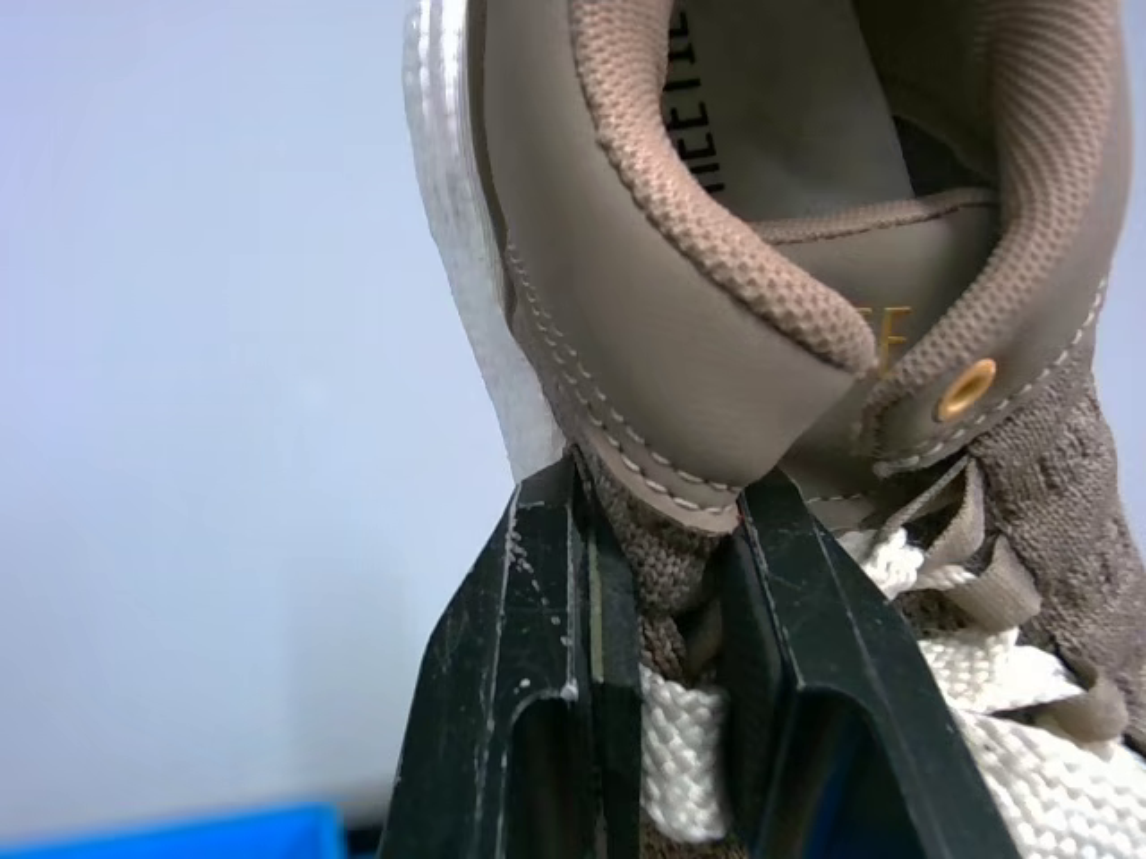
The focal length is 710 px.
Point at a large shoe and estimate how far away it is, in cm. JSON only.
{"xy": [627, 219], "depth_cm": 6.1}
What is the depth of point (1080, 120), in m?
0.066
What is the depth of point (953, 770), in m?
0.055
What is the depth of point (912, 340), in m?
0.075
